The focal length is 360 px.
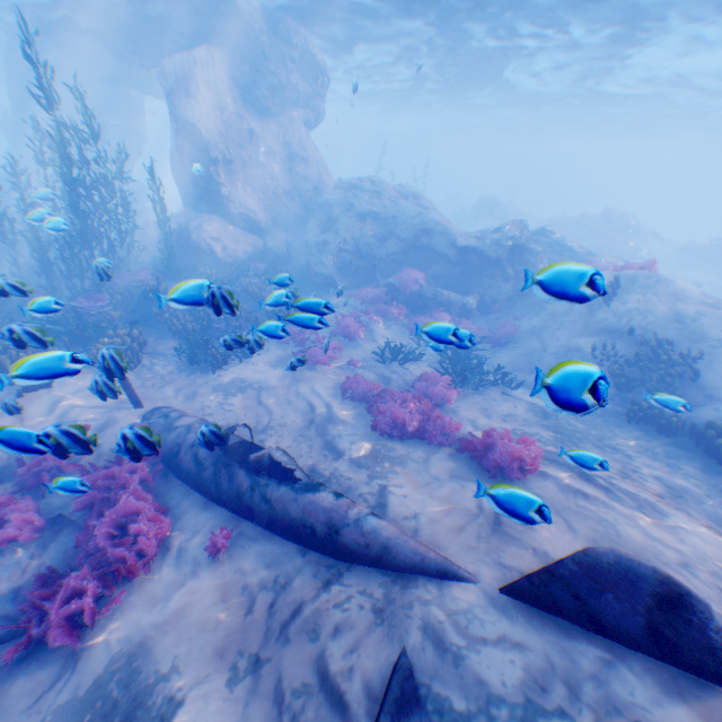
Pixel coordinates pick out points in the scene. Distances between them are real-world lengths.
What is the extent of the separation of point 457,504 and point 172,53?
81.6 ft

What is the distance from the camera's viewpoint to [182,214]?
59.9 ft

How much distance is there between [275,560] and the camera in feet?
17.6

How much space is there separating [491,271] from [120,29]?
22.7 meters

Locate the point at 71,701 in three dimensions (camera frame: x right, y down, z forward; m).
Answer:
(-3.21, 3.77, 4.00)

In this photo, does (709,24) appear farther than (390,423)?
Yes

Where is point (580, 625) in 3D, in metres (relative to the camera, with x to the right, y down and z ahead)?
(2.20, 2.65, 3.61)

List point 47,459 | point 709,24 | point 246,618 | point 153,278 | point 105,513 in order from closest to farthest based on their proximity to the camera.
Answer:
1. point 246,618
2. point 105,513
3. point 47,459
4. point 153,278
5. point 709,24

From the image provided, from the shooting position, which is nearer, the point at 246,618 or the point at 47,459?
the point at 246,618

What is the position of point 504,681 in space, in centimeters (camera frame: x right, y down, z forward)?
(130, 291, 327)

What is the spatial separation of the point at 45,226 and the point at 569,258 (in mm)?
19511

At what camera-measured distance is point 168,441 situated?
783cm

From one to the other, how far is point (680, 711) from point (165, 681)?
192 inches

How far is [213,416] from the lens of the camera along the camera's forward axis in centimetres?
929

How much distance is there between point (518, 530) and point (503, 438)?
7.68 feet

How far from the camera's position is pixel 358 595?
14.8ft

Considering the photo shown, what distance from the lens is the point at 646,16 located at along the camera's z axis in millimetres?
15875

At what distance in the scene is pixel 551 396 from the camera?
2.81 m

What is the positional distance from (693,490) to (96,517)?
414 inches

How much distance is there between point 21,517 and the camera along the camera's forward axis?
607 cm

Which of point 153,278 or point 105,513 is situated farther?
point 153,278

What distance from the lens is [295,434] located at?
8859 millimetres

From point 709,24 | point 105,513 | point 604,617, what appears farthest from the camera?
point 709,24
